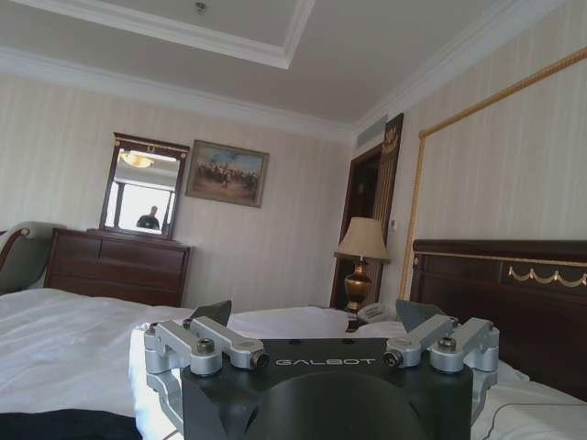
<question>distance camera point [249, 40]</question>
<answer>Depth: 2.8 m.</answer>
<question>Distance of point [272, 30] from the lens?</question>
<answer>Depth: 2.7 m.</answer>
<question>At what distance from the camera does point [224, 41] appear?</question>
<answer>That's 2.8 m.</answer>
<question>Find the distance between point [413, 250] and the camera.</question>
<answer>Around 2.3 m.</answer>
<question>Would you say point [172, 38] lies more than 2 m from where the camera is? Return a boolean.</question>
<answer>true</answer>
<question>how far away is point [523, 420] from the camera in this shot</question>
<answer>Approximately 0.9 m.</answer>
<question>Using depth, how far is point [272, 30] from point [523, 420]?</question>
<answer>~2.7 m</answer>
<question>How far is point [410, 260] from me, looking through this camera?</question>
<answer>I'd say 2.5 m.</answer>
